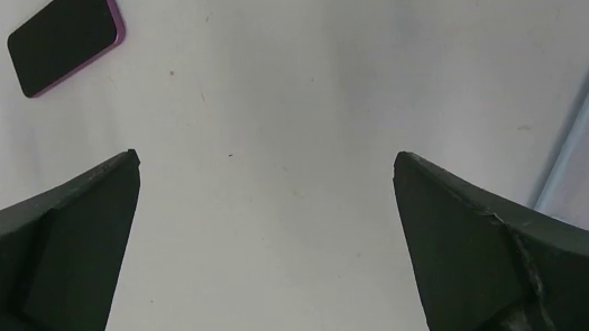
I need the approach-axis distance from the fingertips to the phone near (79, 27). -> about 9.3 in
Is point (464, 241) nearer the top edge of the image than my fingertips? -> no
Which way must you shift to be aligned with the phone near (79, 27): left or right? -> left
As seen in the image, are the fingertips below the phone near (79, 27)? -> yes
